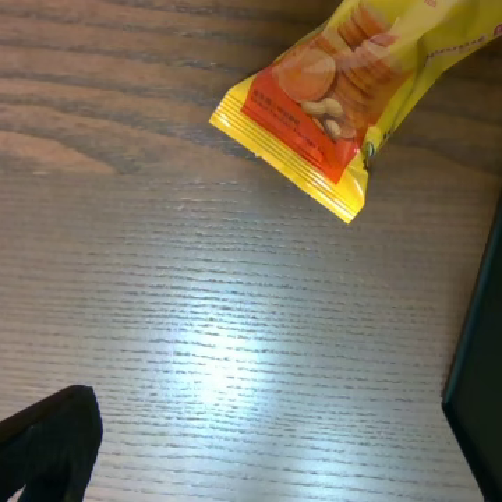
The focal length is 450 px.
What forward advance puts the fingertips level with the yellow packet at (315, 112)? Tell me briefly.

Approx. 87 millimeters.

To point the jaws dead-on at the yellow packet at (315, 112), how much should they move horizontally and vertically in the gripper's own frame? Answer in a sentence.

Move the gripper 4 millimeters to the right and 47 millimeters up.

